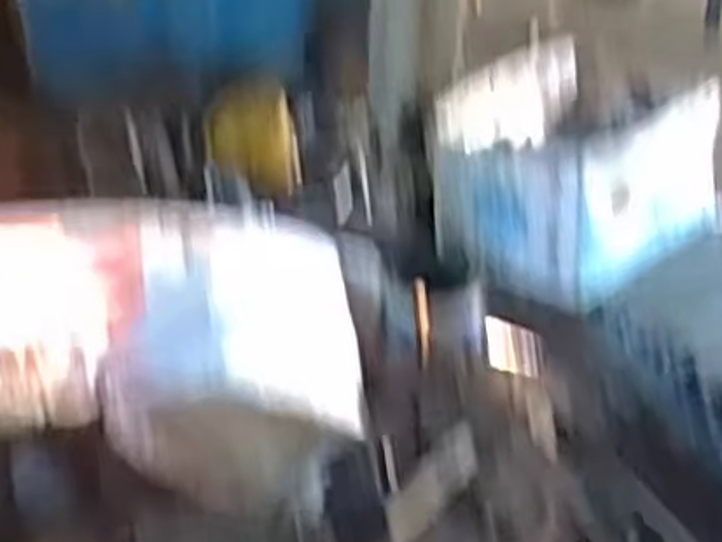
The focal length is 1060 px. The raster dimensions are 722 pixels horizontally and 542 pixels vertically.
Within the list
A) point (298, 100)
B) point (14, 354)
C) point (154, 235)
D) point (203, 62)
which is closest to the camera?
point (14, 354)

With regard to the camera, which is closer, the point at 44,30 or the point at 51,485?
the point at 51,485

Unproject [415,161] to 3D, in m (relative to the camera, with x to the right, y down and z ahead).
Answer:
(0.070, -0.141, 1.356)

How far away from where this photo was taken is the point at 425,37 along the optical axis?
50.75 inches

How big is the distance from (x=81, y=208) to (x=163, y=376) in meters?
0.190

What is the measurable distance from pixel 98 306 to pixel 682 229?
0.777m

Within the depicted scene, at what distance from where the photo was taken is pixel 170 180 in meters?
1.248

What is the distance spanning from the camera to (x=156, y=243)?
3.336 feet

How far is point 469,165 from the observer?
1.273 metres

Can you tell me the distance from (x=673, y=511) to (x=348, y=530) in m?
0.396

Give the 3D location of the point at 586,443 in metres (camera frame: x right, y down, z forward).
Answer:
(0.246, 0.188, 1.140)

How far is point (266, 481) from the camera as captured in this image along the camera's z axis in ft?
2.990

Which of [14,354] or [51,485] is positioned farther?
[51,485]

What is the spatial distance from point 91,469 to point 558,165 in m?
0.586

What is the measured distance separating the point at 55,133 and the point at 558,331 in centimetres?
67.6

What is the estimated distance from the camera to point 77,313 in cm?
97.8

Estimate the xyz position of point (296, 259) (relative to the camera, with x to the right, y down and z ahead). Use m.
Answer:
(-0.067, -0.012, 1.126)

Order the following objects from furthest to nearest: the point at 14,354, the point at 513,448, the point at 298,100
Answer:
the point at 298,100, the point at 14,354, the point at 513,448

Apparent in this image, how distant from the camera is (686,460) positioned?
110.4 cm

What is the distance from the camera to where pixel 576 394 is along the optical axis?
117.9cm

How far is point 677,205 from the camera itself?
1.338 metres

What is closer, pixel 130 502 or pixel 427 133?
pixel 130 502

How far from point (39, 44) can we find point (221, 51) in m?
0.231
